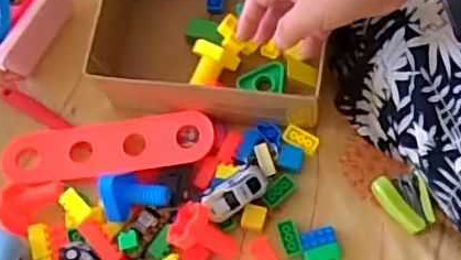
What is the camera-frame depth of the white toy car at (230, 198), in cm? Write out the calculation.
Edge pixels: (209, 217), (268, 178)
Actual size parallel to the image plane: about 6.4 cm
Apparent size = sqrt((268 - 209)^2 + (217 - 178)^2) = 71 px
Focal length: about 640 px
Depth = focal length * actual size / apparent size = 640 * 6.4 / 71 = 57.7 cm
